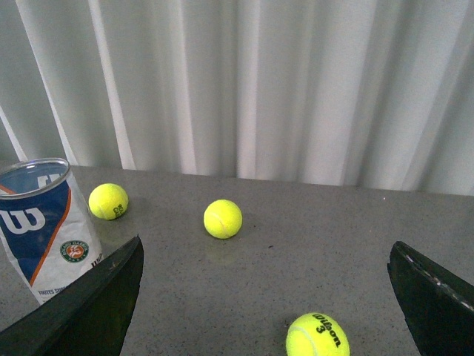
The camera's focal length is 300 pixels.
the tennis ball near (315, 334) L/R of the fingertips ... right
vertical fingertip jog to the tennis ball near (315, 334) in wrist frame ... down 0.22 m
end effector advance needed to reach the tennis ball near (315, 334) ... 0.11 m
